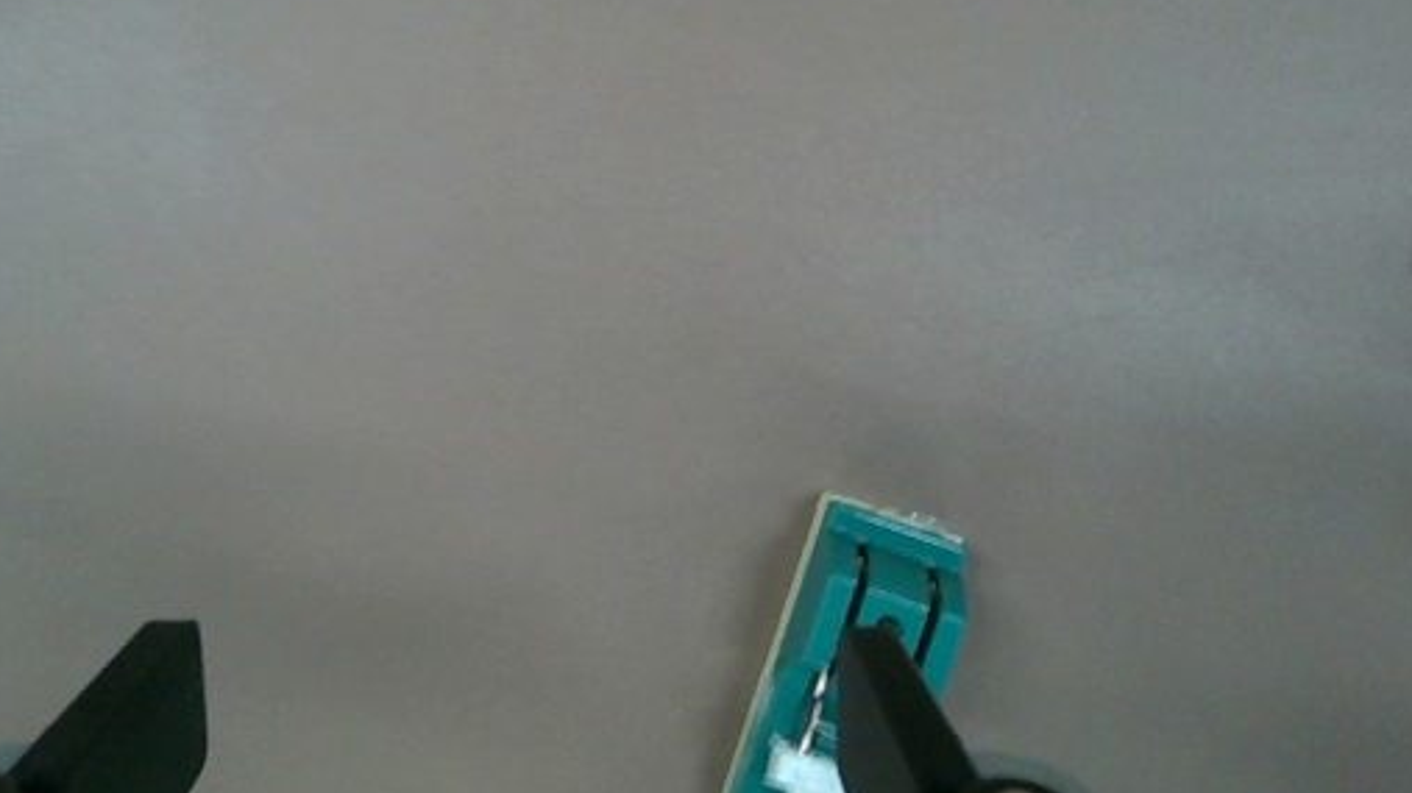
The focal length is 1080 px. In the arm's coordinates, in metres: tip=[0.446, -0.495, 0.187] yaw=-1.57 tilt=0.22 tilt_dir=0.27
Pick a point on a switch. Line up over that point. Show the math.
Switch: pixel (892, 588)
Going straight down, the gripper lands at: (595, 536)
Gap right in the picture ≈ 0.088 m
Gap up in the picture ≈ -0.011 m
Picture right, in the arm's axes = (cos(yaw), sin(yaw)) = (cos(-1.57), sin(-1.57)) = (0.001, -1.000)
Picture up, in the arm's axes = (-sin(yaw), cos(yaw)) = (1.000, 0.001)
Move = gap right * picture right + gap up * picture up = 0.088 * (0.001, -1.000) + (-0.011) * (1.000, 0.001) = (-0.011, -0.088) m
Target = tip + move = (0.446, -0.495) + (-0.011, -0.088) = (0.435, -0.583) m
Distance to move = sqrt((-0.011)^2 + (-0.088)^2) = 0.089 m
Already lined up (within 0.02 m)? 0.089 >= 0.02, so no
